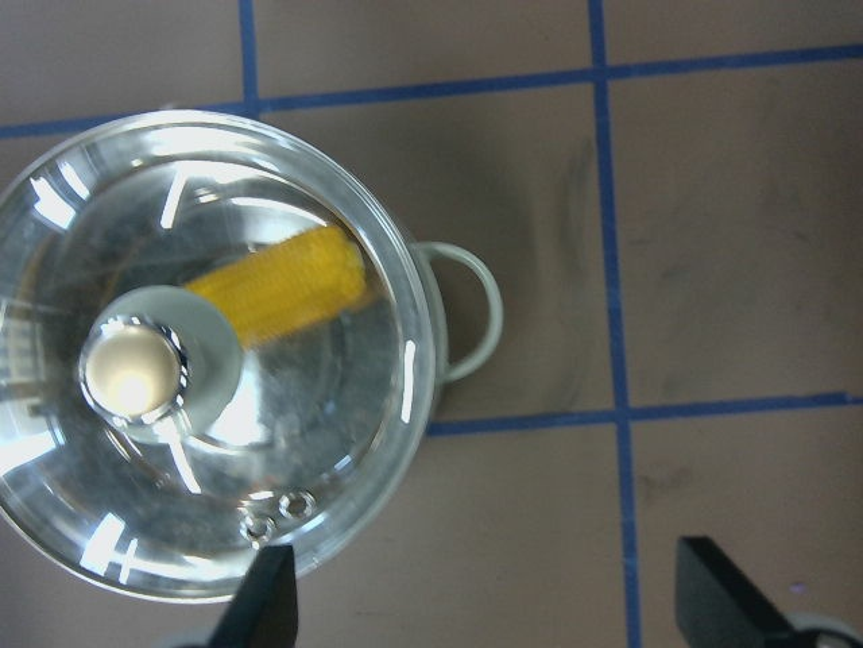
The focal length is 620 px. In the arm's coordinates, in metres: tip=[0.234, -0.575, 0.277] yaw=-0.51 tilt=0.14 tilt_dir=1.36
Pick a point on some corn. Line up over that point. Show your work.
Corn: pixel (285, 284)
Spot straight below the gripper: (470, 425)
Error right in the picture ≈ -0.101 m
Error up in the picture ≈ 0.089 m
Picture right, in the arm's axes = (cos(yaw), sin(yaw)) = (cos(-0.51), sin(-0.51)) = (0.873, -0.488)
Picture up, in the arm's axes = (-sin(yaw), cos(yaw)) = (0.488, 0.873)
Move = error right · picture right + error up · picture up = -0.101 · (0.873, -0.488) + 0.089 · (0.488, 0.873) = (-0.045, 0.127) m
Goal = tip + move = (0.234, -0.575) + (-0.045, 0.127) = (0.189, -0.448) m
Distance to move = √((-0.045)² + 0.127²) = 0.135 m
Lined up before the move (within 0.02 m)? 0.135 ≥ 0.02, so no
